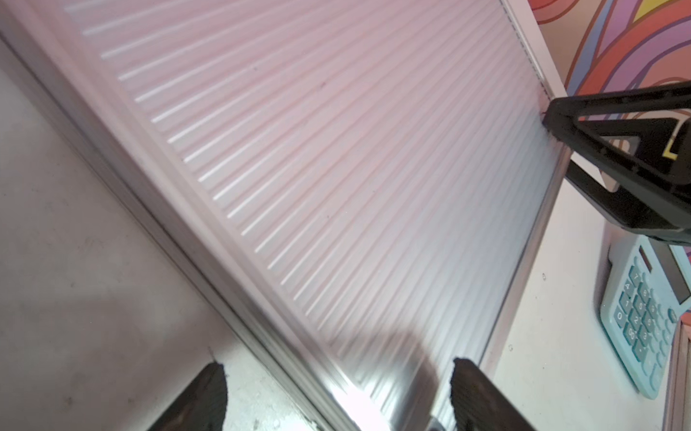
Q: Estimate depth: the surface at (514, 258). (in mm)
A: 144
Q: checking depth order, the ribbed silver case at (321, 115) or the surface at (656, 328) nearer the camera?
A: ribbed silver case at (321, 115)
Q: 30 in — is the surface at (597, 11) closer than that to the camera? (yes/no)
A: Yes
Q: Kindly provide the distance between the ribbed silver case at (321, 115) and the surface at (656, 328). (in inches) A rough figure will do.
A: 18
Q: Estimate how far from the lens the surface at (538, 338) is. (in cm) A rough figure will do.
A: 26
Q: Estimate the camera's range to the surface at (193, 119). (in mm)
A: 75
